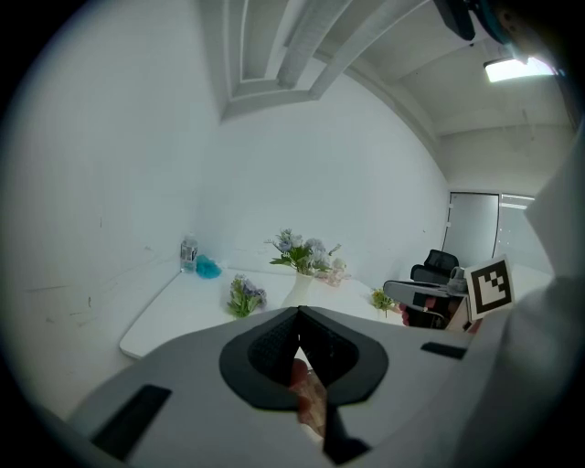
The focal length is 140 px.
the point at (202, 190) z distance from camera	63.7 centimetres
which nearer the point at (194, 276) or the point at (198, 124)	the point at (198, 124)
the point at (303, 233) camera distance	86.2 centimetres
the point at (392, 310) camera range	62.2 centimetres
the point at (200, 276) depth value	56.2 centimetres
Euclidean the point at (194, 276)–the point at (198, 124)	66.4 centimetres
